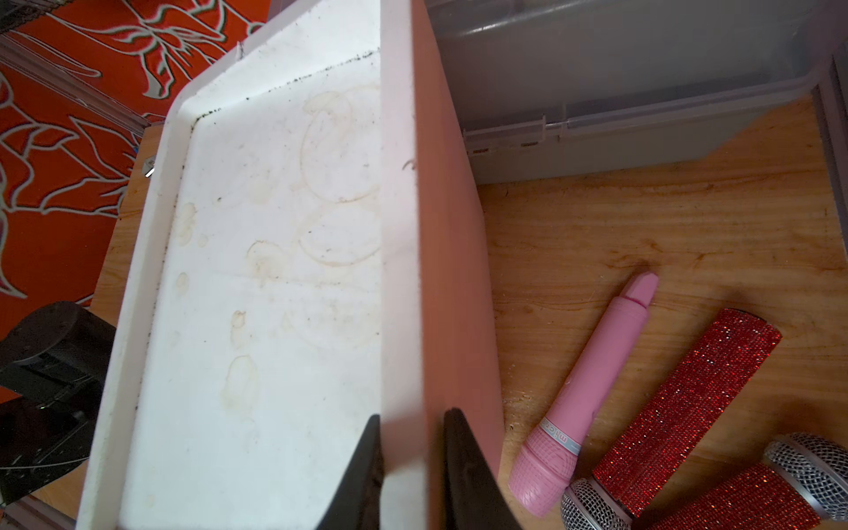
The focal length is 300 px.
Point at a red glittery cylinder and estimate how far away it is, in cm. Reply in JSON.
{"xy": [649, 451], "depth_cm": 24.8}
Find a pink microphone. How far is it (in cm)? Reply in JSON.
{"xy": [543, 468], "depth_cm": 26.5}
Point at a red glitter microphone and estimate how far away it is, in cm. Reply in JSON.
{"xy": [770, 492], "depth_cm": 22.2}
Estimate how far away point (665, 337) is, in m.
0.29
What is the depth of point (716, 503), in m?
0.23
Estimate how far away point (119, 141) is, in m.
0.68
